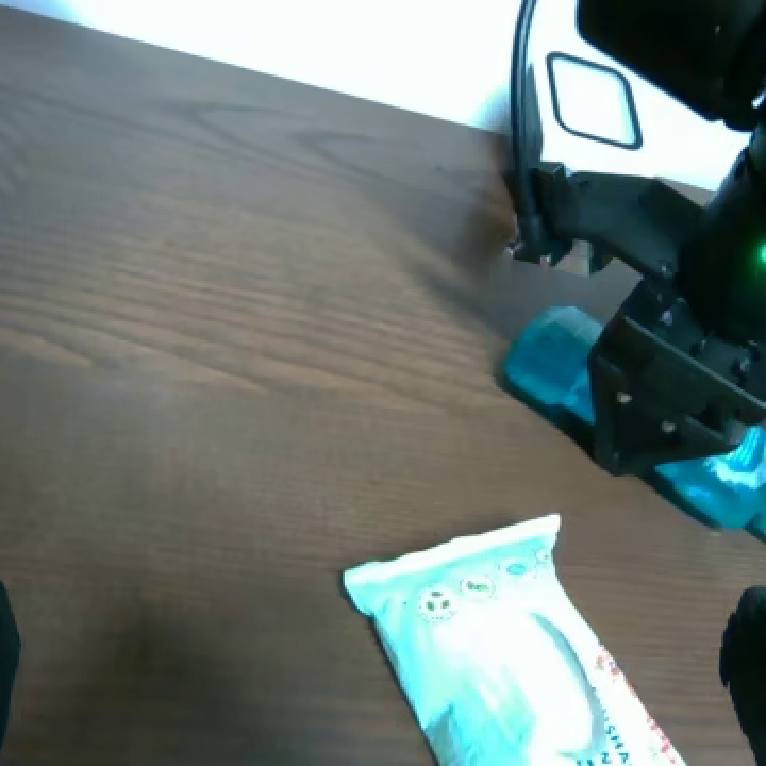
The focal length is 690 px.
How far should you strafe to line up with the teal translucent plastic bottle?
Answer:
Just about 15.4 centimetres right.
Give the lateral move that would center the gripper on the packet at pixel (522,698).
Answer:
4.1 centimetres right, roughly.
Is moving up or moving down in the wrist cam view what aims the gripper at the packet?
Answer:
Looks like down.
